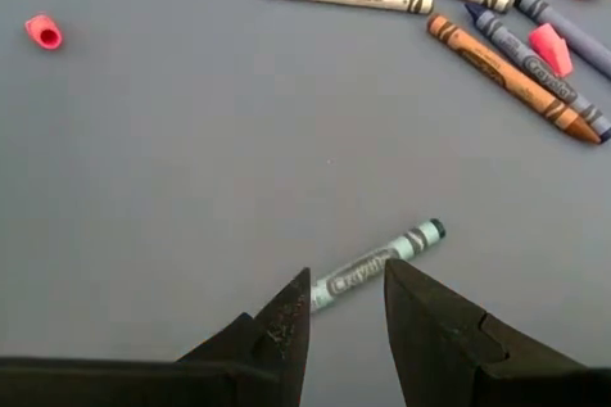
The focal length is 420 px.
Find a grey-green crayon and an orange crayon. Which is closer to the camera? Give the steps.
Grey-green crayon: pixel (425, 235), depth ≈ 15.8 cm
Orange crayon: pixel (444, 30), depth ≈ 19.4 cm
Compare the depths: 15.8 < 19.4
Closer: grey-green crayon
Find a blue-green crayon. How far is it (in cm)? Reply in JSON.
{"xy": [490, 27], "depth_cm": 19.7}
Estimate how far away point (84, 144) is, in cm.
17.1
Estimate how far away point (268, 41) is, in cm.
19.6
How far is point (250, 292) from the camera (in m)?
0.149
